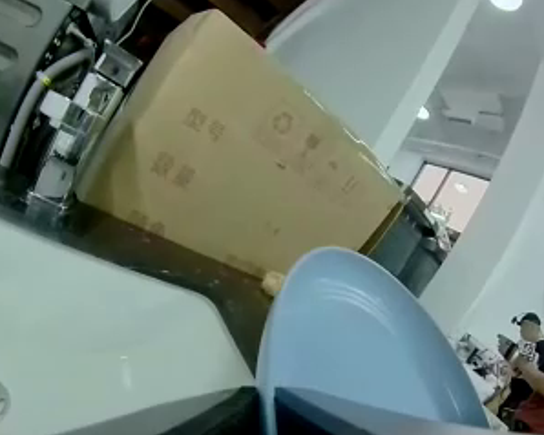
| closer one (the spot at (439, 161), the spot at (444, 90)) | spot at (444, 90) |
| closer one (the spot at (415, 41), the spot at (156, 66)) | spot at (156, 66) |
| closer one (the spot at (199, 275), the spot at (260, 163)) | spot at (199, 275) |
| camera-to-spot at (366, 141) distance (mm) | 829 |
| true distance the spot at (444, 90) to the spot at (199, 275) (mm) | 5518 |
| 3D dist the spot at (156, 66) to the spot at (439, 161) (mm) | 6411 |
